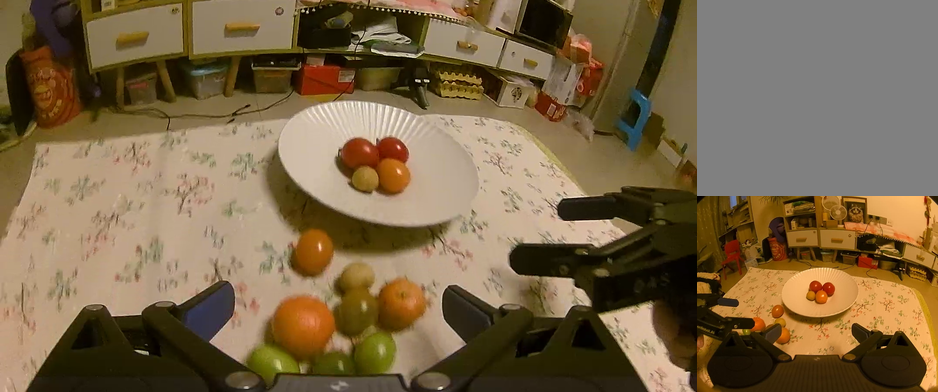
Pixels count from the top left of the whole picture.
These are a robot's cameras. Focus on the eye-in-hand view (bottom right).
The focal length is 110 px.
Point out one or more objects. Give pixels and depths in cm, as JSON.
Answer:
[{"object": "floral cloth", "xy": [885, 304], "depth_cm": 27.8}, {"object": "orange tomato", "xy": [777, 311], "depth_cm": 27.4}, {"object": "white ribbed plate", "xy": [793, 288], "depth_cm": 32.5}]

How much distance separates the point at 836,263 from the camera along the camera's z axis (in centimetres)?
120.1

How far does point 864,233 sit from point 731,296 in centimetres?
112.7

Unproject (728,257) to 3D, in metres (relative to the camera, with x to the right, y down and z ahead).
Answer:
(-1.330, -0.610, 1.216)

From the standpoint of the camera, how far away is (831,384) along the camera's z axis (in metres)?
0.03

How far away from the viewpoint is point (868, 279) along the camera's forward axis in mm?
367

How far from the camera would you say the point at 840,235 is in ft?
3.15

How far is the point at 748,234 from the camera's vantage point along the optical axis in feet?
4.55

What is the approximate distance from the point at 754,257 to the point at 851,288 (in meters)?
1.60

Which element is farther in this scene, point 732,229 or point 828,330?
point 732,229

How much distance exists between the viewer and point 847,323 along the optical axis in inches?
9.92

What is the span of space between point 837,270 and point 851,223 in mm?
919

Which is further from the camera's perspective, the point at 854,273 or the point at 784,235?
the point at 784,235

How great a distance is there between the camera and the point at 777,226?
109.4 centimetres

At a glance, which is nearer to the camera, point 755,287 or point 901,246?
point 755,287

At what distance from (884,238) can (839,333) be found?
3.709 ft

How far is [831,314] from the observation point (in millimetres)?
226

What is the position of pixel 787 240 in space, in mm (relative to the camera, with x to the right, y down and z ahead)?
(-332, -674, 1141)
